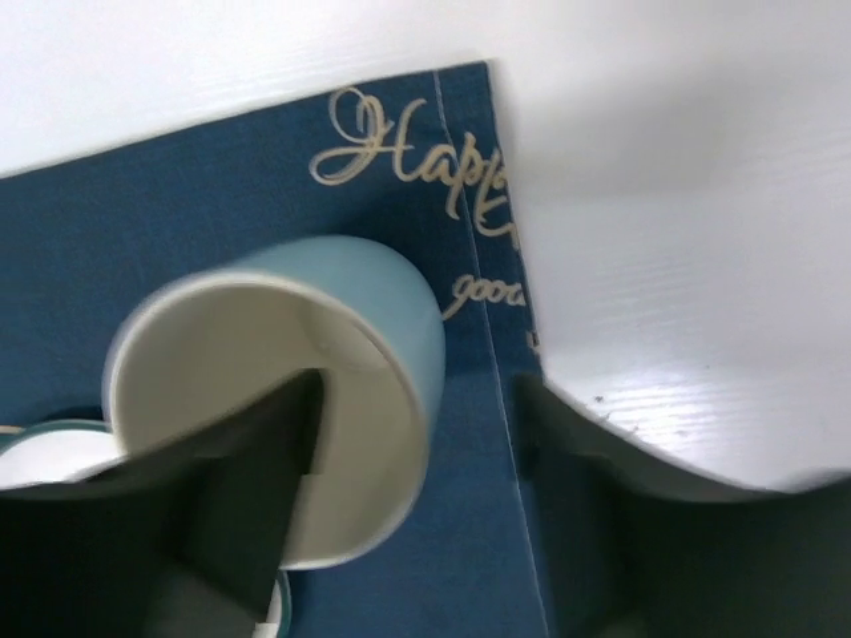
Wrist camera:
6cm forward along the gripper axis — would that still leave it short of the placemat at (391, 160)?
Yes
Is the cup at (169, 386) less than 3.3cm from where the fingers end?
No
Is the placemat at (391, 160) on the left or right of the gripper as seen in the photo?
Left, that's it.
